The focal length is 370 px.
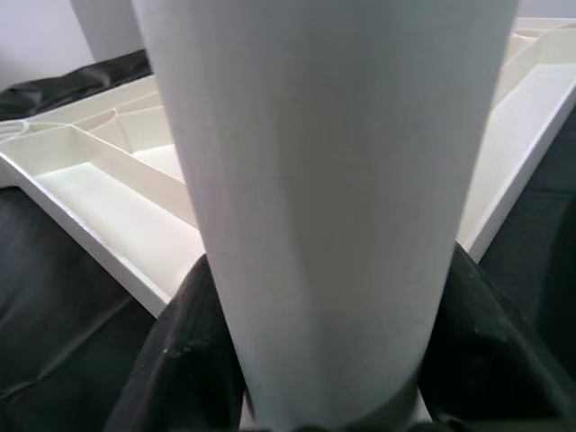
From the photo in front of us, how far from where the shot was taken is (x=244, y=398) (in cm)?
6.6

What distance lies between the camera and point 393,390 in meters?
0.060

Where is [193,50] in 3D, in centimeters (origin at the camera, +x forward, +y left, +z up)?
(4.8, 1.2, 2.1)

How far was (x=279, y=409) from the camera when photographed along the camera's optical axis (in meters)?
0.063

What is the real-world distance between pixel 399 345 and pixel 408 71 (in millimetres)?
40

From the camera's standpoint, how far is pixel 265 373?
2.42 inches

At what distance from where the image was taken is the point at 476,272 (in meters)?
0.064

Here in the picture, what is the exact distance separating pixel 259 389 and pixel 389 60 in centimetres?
5.6

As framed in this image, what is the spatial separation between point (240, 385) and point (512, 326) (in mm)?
45

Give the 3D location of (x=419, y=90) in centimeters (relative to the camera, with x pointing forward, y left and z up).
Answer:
(4.7, -1.7, 1.6)

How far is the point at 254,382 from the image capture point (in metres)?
0.063

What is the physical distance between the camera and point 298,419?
2.46 inches

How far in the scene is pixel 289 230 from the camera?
2.25 inches

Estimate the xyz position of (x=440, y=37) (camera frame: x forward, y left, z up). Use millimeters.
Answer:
(44, -19, 21)

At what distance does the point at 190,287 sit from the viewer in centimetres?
6.5

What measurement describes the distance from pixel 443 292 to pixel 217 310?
0.038 metres
